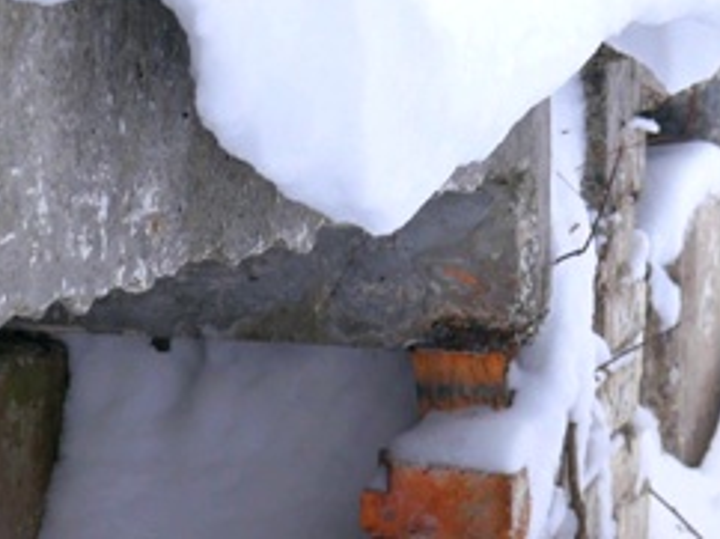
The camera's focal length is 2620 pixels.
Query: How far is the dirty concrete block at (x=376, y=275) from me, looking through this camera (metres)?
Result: 3.403 m
